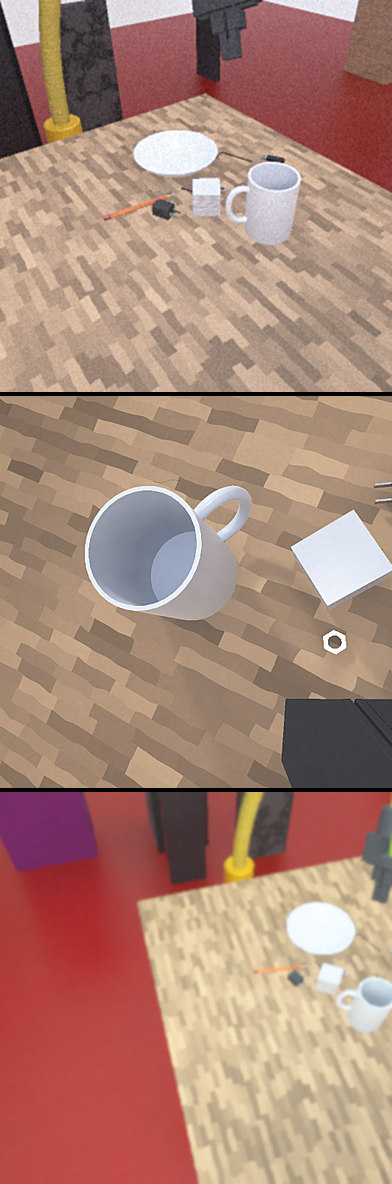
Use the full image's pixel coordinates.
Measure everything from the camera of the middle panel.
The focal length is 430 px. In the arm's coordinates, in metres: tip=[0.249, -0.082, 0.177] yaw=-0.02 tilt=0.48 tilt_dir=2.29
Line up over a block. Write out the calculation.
Block: pixel (342, 560)
Going straight down, the gripper lands at: (334, 669)
Offset right in the picture: about 0.006 m
Offset up in the picture: about 0.078 m
Picture right, in the arm's axes = (cos(yaw), sin(yaw)) = (cos(-0.02), sin(-0.02)) = (1.000, -0.020)
Picture up, in the arm's axes = (-sin(yaw), cos(yaw)) = (0.020, 1.000)
Move = offset right * picture right + offset up * picture up = 0.006 * (1.000, -0.020) + 0.078 * (0.020, 1.000) = (0.008, 0.078) m
Goal = tip + move = (0.249, -0.082) + (0.008, 0.078) = (0.257, -0.004) m
Distance to move = sqrt(0.008^2 + 0.078^2) = 0.078 m
Lined up already (within 0.02 m)? 0.078 >= 0.02, so no
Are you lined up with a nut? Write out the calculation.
Nut: pixel (340, 636)
Going straight down, the gripper lands at: (334, 669)
Offset right in the picture: about 0.004 m
Offset up in the picture: about 0.026 m
Picture right, in the arm's axes = (cos(yaw), sin(yaw)) = (cos(-0.02), sin(-0.02)) = (1.000, -0.020)
Picture up, in the arm's axes = (-sin(yaw), cos(yaw)) = (0.020, 1.000)
Move = offset right * picture right + offset up * picture up = 0.004 * (1.000, -0.020) + 0.026 * (0.020, 1.000) = (0.005, 0.026) m
Goal = tip + move = (0.249, -0.082) + (0.005, 0.026) = (0.254, -0.056) m
Distance to move = sqrt(0.005^2 + 0.026^2) = 0.026 m
Lined up (within 0.02 m)? 0.026 >= 0.02, so no
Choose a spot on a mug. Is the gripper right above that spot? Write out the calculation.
Mug: pixel (162, 552)
Going straight down, the gripper lands at: (334, 669)
Offset right in the picture: about -0.145 m
Offset up in the picture: about 0.102 m
Picture right, in the arm's axes = (cos(yaw), sin(yaw)) = (cos(-0.02), sin(-0.02)) = (1.000, -0.020)
Picture up, in the arm's axes = (-sin(yaw), cos(yaw)) = (0.020, 1.000)
Move = offset right * picture right + offset up * picture up = -0.145 * (1.000, -0.020) + 0.102 * (0.020, 1.000) = (-0.143, 0.105) m
Goal = tip + move = (0.249, -0.082) + (-0.143, 0.105) = (0.106, 0.023) m
Distance to move = sqrt((-0.143)^2 + 0.105^2) = 0.177 m
Lined up (within 0.02 m)? 0.177 >= 0.02, so no
